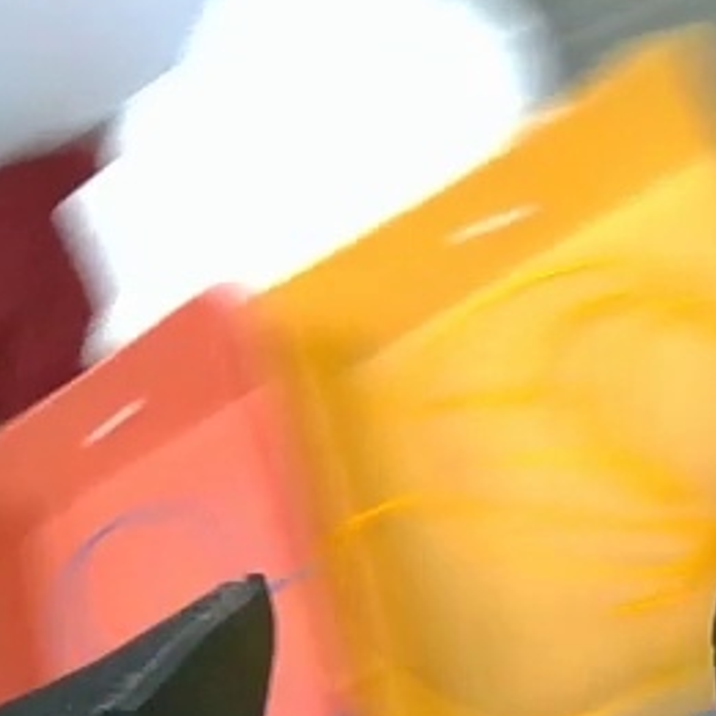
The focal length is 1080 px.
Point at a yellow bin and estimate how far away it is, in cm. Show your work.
Location: (593, 393)
Edges: (432, 199), (699, 710)
Size in pixels = √((699 - 432)² + (710 - 199)²) = 577 px
True size ≈ 19.9 cm
Distance from the camera = focal length × true size / size in pixels = 1080 × 19.9 / 577 = 37.2 cm
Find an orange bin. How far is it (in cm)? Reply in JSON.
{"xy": [146, 489], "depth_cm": 49.3}
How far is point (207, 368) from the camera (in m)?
0.456
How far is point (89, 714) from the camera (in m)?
0.095
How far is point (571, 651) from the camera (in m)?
0.379
